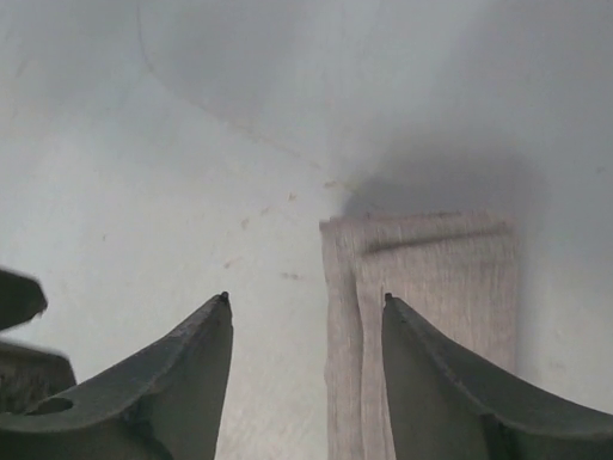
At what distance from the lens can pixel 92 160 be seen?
0.908ft

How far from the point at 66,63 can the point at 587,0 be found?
0.26 meters

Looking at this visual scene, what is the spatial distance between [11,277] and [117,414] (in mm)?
125

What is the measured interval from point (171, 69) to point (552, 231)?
0.651 feet

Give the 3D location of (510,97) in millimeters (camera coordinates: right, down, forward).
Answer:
(89, -58, 225)

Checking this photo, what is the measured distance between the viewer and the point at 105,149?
0.28 metres

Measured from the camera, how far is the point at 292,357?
0.25 metres

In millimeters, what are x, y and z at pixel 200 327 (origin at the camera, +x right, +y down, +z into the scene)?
(-24, 22, 115)

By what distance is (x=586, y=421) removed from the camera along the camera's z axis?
65 millimetres

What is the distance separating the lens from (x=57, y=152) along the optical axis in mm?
282

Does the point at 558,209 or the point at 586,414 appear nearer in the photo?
the point at 586,414

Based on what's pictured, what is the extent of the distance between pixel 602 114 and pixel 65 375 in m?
0.22

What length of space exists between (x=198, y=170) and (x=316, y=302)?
0.292ft

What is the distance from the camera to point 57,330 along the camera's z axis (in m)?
0.28

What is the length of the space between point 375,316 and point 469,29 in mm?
133

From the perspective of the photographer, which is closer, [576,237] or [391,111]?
[576,237]

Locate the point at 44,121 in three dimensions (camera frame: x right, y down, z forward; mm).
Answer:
(-144, -59, 285)

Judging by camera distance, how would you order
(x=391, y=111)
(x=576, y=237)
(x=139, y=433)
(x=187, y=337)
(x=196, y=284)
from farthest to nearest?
(x=196, y=284), (x=391, y=111), (x=576, y=237), (x=187, y=337), (x=139, y=433)

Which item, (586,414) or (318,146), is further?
(318,146)

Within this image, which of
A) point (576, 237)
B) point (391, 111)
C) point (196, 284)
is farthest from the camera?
point (196, 284)

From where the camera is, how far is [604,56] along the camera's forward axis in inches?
8.52

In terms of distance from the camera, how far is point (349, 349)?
21.8 cm

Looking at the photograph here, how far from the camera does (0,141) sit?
0.957ft
